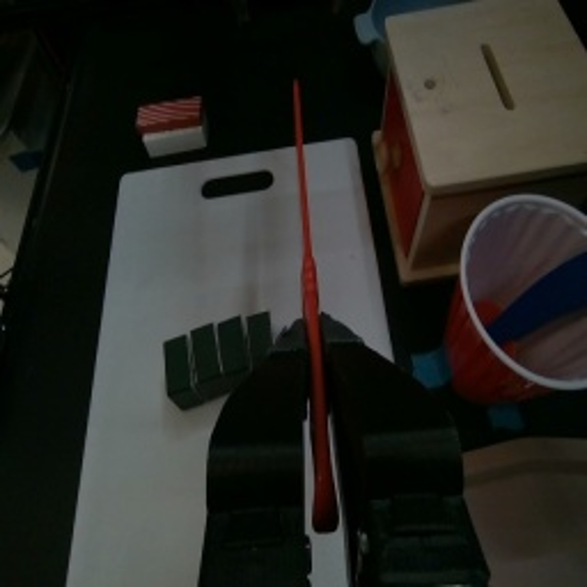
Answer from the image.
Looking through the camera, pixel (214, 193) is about 401mm away.
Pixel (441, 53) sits 298mm from the camera.
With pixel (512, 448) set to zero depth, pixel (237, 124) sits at 171mm.
